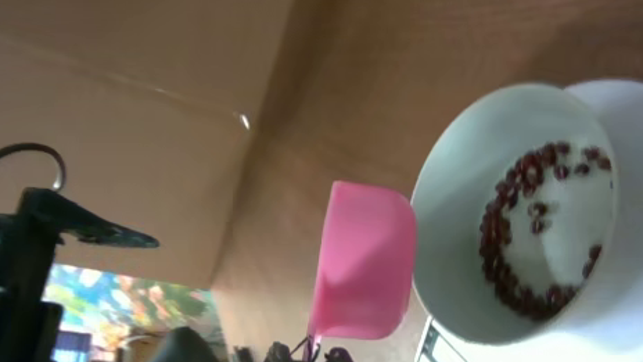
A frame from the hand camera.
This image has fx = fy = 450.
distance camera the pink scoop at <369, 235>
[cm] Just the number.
10.5
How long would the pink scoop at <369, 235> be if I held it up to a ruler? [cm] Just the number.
3.6
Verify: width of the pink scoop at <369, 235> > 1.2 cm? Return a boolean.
True
